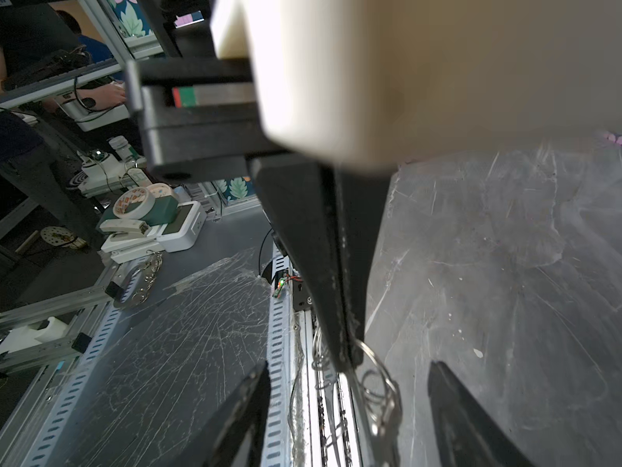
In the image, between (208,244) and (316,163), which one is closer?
(316,163)

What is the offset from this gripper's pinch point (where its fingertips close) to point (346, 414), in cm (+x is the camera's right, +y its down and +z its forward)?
(3.8, 18.2, 26.5)

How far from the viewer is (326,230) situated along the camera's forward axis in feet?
0.277

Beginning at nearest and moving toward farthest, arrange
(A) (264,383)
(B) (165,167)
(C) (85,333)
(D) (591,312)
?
(B) (165,167), (A) (264,383), (D) (591,312), (C) (85,333)

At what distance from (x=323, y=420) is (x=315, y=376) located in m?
0.055

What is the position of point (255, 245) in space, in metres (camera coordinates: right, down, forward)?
(-0.124, 0.025, 0.648)

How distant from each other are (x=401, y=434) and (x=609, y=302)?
13.80 inches

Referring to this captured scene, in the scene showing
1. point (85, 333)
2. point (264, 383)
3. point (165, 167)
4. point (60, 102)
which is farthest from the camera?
point (60, 102)

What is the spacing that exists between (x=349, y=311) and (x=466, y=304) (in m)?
0.395

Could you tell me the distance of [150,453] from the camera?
414 mm

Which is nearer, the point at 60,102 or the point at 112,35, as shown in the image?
the point at 112,35

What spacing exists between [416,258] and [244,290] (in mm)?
352

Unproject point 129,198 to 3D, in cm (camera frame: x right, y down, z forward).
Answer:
(-46.2, -8.7, 75.1)

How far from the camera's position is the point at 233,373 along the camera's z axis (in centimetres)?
45.1

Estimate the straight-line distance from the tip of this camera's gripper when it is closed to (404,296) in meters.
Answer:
0.384

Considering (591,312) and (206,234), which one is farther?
(206,234)

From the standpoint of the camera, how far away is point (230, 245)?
2.221 feet

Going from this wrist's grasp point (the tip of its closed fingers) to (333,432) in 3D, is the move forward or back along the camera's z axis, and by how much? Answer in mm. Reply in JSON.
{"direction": "forward", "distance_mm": 258}

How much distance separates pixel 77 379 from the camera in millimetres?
549

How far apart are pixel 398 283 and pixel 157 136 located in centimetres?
45.3

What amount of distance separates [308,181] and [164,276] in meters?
0.687

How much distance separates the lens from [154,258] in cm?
72.4

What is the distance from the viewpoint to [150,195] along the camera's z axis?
742 mm

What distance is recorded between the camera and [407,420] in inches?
13.02

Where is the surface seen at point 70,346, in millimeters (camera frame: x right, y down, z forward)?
(-446, 199, 574)

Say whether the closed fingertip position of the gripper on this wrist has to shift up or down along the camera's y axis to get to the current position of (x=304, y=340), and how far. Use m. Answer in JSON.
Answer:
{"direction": "down", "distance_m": 0.118}

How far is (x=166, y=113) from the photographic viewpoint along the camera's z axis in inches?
2.90
